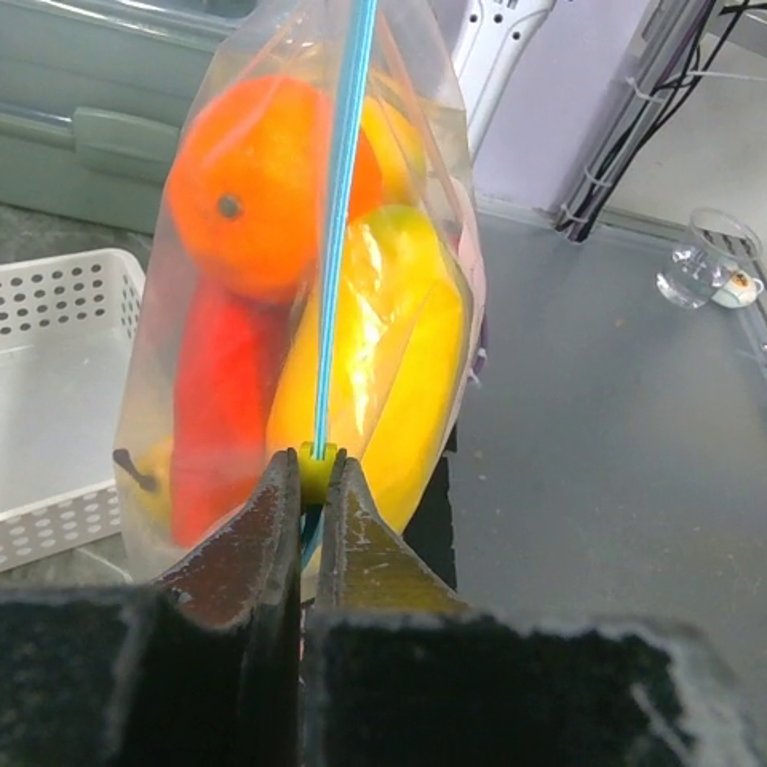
Input: How far is the bag seen at 224,392 from where the fingertips are? (in cm)
Output: 5.7 cm
Input: How far is the food seen at 246,174 from where the fingertips are? (in cm)
Output: 9.6 cm
